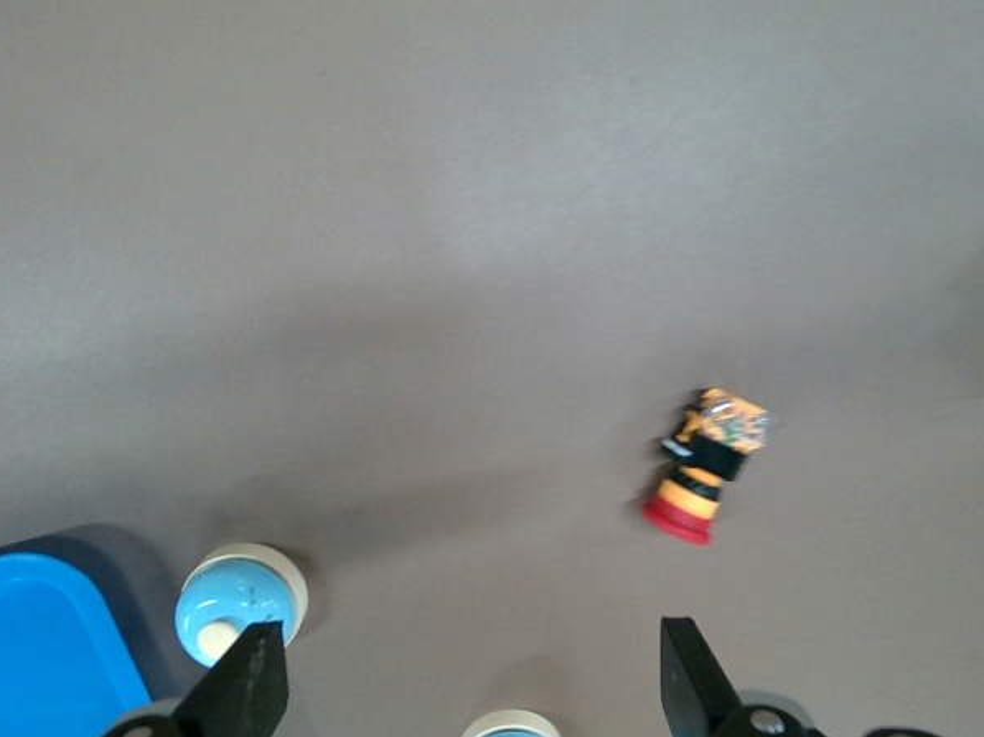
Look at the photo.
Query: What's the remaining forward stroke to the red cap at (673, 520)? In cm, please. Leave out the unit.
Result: 16.0
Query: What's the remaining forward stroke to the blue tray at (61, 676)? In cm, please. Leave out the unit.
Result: 17.5
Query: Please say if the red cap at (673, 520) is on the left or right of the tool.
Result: right
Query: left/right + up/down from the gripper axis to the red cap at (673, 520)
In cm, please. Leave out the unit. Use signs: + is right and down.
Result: (9.3, 2.1)
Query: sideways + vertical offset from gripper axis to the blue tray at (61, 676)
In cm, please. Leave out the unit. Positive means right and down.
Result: (-23.7, 11.5)
